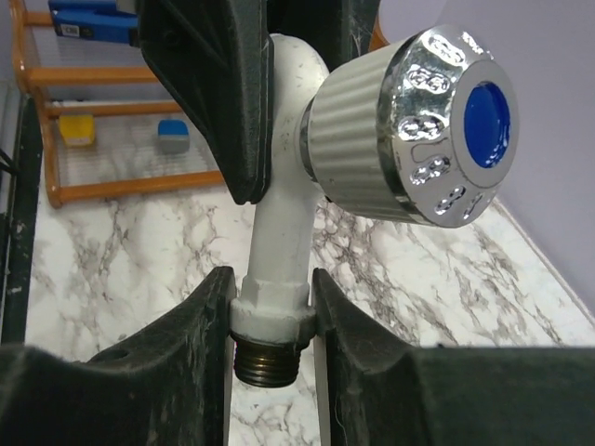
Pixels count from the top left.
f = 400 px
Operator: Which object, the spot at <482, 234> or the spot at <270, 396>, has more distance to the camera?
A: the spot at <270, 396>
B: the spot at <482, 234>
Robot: B
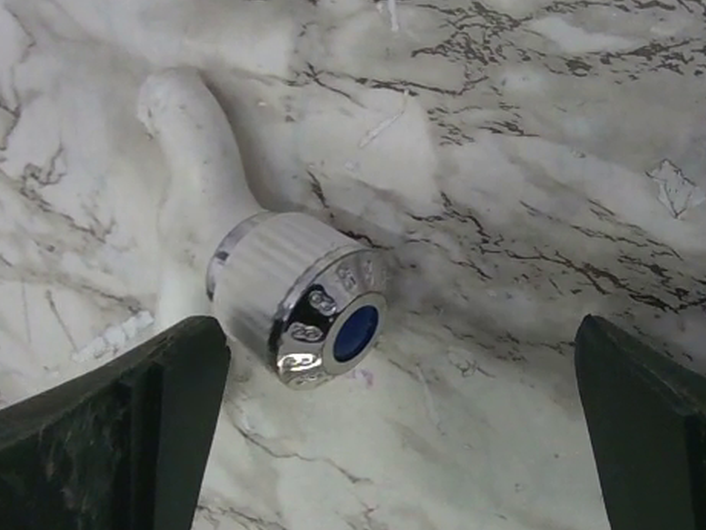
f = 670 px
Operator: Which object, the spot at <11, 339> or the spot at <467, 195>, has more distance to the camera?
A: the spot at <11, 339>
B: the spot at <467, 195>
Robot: A
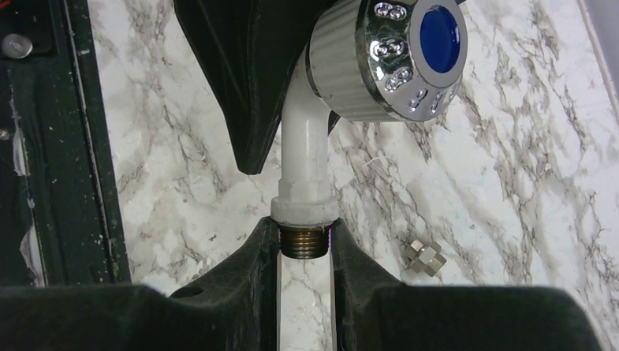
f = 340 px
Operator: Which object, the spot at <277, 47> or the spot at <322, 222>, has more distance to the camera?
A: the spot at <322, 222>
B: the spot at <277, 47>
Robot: A
